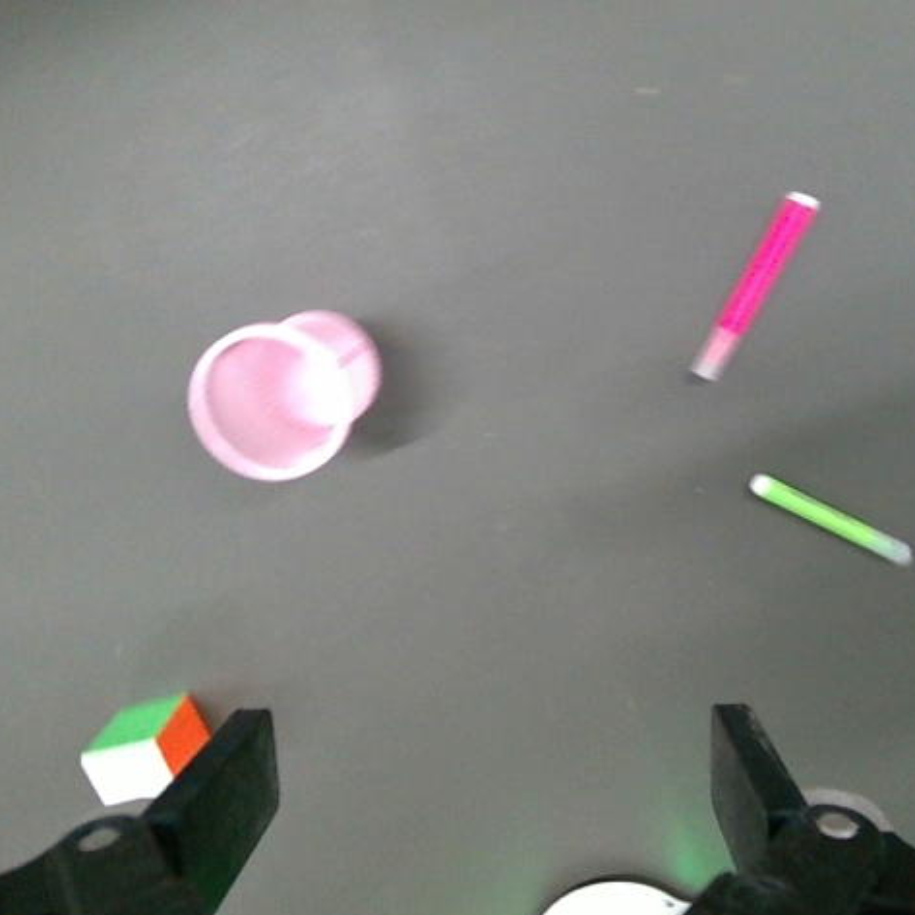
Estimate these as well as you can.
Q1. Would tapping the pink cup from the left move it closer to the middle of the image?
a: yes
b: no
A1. a: yes

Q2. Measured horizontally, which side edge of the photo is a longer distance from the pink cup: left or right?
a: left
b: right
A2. b: right

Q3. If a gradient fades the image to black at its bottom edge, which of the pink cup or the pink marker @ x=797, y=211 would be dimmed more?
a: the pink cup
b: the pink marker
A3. a: the pink cup

